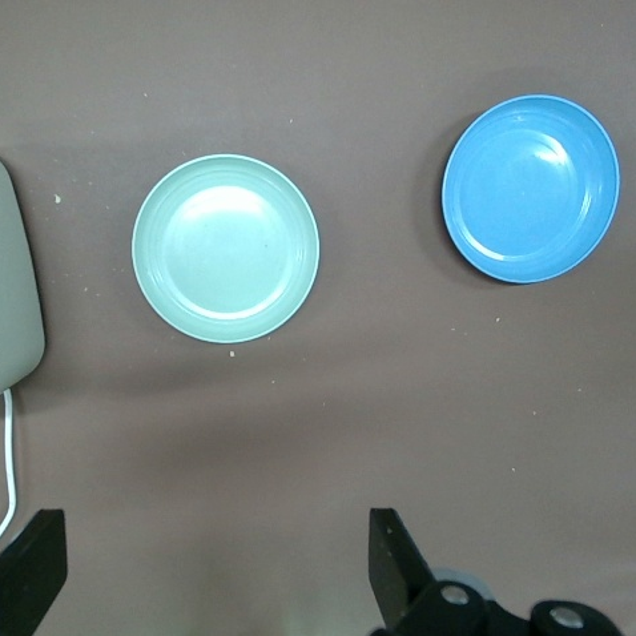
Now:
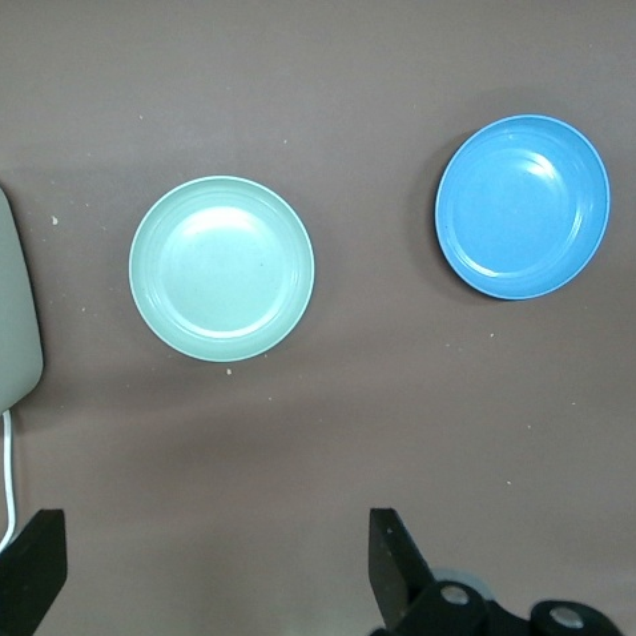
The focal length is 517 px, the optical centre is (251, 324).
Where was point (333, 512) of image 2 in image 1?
[336, 497]
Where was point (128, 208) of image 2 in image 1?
[131, 186]
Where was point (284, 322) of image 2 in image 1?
[288, 304]
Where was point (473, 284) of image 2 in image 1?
[480, 267]
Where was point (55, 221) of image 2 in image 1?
[57, 199]
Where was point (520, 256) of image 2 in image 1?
[528, 239]
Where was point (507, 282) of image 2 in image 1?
[515, 266]
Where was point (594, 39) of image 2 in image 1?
[606, 17]
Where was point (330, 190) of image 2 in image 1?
[336, 171]
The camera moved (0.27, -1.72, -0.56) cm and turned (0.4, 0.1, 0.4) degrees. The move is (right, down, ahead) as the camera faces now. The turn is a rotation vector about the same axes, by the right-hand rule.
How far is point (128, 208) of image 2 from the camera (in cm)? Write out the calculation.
In image 1: (131, 186)
Lens distortion: small
With the camera's turn undone = (131, 186) rotated by (-0.4, -0.1, -0.4) degrees = (129, 191)
Parallax in y = 191 - 208 = -17 px
Pixels from centre = 191 - 324 = -133 px
Depth = (focal length · move down - pixels from centre · move ahead) / parallax = (517 · (-1.72) - (-133) · (-0.56)) / (-17) = (-889.24 - 74.48) / (-17) = -963.72 / (-17) = 56.7 cm
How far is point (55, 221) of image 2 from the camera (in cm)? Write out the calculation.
In image 1: (57, 199)
Lens distortion: small
With the camera's turn undone = (57, 199) rotated by (-0.4, -0.1, -0.4) degrees = (55, 204)
Parallax in y = 204 - 221 = -17 px
Pixels from centre = 204 - 324 = -120 px
Depth = (focal length · move down - pixels from centre · move ahead) / parallax = (517 · (-1.72) - (-120) · (-0.56)) / (-17) = (-889.24 - 67.2) / (-17) = -956.44 / (-17) = 56.3 cm
